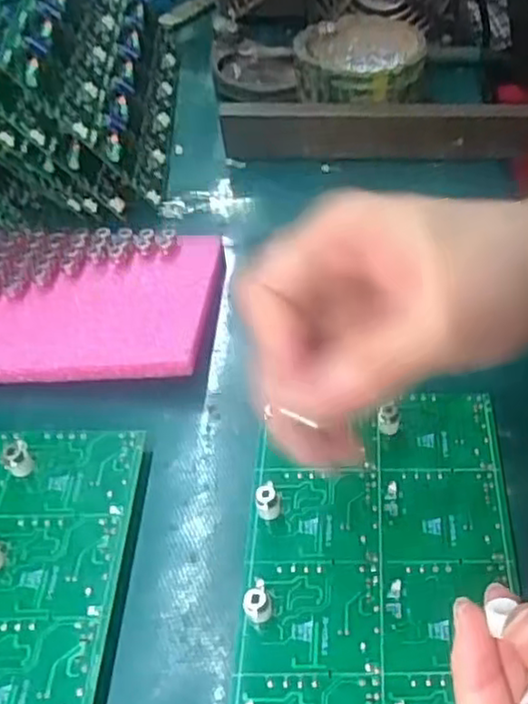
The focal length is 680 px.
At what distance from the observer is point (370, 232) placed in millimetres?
229

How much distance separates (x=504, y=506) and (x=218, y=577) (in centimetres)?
12.3

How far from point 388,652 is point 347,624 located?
0.02m

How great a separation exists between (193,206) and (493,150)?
0.20m

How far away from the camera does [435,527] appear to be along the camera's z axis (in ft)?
0.87

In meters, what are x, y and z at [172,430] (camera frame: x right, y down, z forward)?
(-0.041, 0.041, 0.338)

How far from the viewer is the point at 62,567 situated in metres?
0.28

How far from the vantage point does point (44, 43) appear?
1.444 ft

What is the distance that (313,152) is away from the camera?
483 millimetres

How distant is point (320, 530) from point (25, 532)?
119mm

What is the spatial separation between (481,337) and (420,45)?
335mm

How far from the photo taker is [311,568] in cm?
26.0

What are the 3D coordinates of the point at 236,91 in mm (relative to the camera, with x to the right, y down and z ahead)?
(-12, -176, 540)

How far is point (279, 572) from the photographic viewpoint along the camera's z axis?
0.26 meters

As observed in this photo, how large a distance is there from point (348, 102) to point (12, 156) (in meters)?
0.21

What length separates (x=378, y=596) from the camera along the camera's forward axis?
9.75 inches

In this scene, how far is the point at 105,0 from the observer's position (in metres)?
0.54

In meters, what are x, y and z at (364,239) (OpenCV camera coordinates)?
(0.034, -0.034, 0.229)
